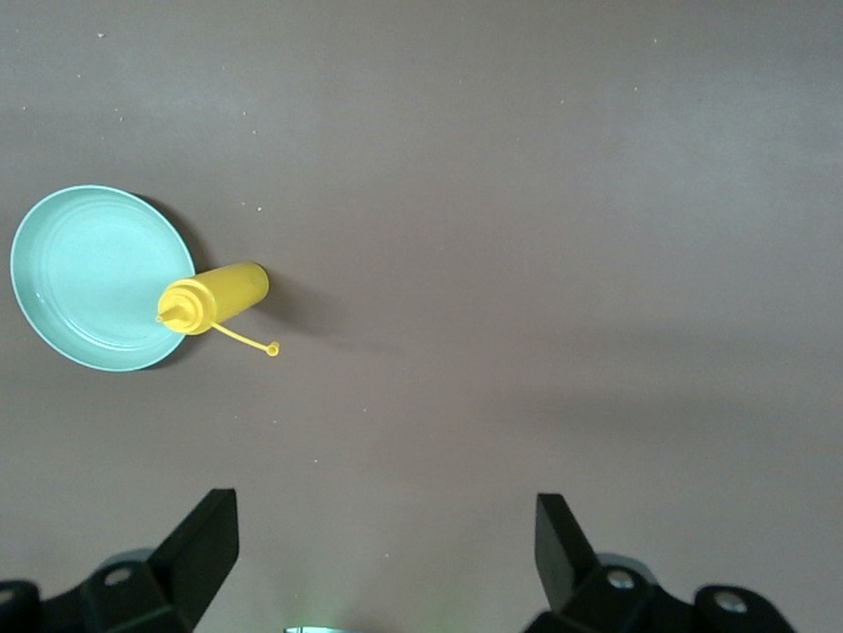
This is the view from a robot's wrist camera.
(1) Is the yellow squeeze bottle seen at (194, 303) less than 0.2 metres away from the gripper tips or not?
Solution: nope
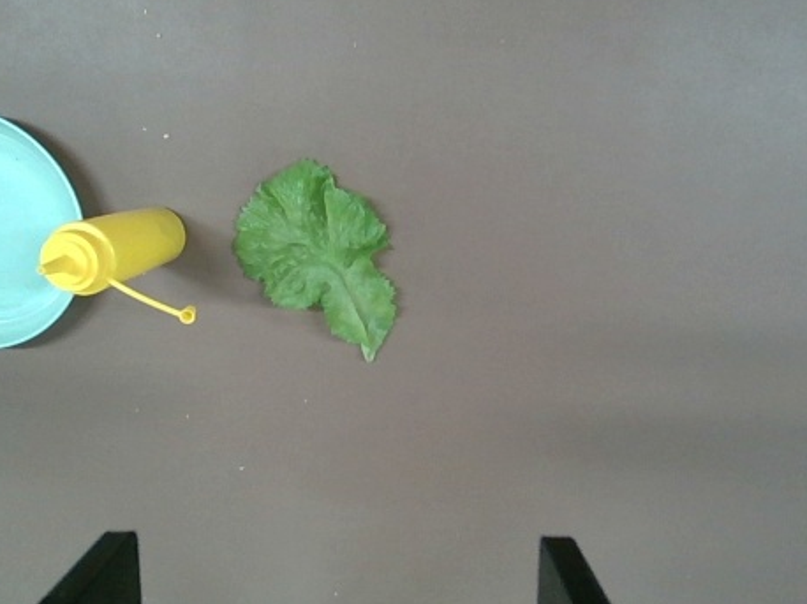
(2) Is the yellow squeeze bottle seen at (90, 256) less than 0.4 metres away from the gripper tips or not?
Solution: yep
